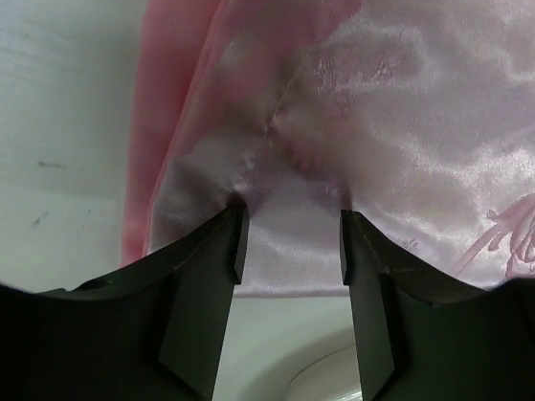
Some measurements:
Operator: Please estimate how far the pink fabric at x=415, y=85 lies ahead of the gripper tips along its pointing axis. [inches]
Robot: 1.0
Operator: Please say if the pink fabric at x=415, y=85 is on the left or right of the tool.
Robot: right
